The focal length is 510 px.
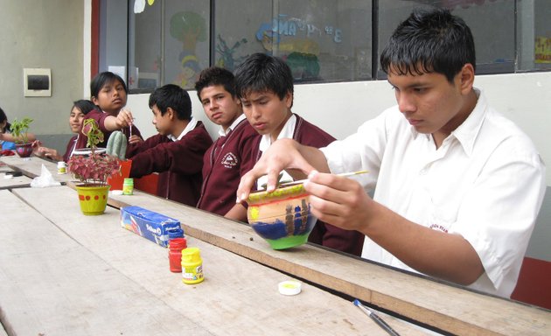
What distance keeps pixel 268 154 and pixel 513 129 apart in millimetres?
629

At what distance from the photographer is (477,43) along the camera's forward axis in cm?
221

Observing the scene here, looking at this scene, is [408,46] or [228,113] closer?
[408,46]

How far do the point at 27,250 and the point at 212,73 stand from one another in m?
1.62

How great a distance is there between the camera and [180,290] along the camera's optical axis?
1.10 m

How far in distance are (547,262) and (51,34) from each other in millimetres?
6179

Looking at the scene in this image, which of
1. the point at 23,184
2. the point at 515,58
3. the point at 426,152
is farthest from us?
the point at 23,184

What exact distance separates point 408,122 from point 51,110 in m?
6.01

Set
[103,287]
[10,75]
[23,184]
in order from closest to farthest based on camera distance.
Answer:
[103,287] < [23,184] < [10,75]

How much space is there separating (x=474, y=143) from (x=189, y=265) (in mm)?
757

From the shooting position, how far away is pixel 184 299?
3.45 feet

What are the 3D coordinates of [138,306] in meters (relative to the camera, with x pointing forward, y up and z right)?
(1.02, -0.28, -0.27)

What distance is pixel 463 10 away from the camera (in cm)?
226

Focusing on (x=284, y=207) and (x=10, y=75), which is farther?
(x=10, y=75)

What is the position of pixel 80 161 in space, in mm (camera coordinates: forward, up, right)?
(1875, 24, -713)

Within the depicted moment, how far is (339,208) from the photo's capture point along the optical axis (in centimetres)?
105

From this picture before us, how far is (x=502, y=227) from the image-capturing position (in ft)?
3.65

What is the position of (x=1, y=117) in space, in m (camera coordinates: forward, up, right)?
(5.25, 0.52, -2.81)

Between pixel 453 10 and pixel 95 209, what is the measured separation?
174cm

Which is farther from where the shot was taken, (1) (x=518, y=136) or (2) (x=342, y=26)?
(2) (x=342, y=26)

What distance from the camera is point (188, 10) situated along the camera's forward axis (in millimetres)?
4293

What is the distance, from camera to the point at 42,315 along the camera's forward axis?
38.9 inches

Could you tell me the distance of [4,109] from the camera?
20.2 feet
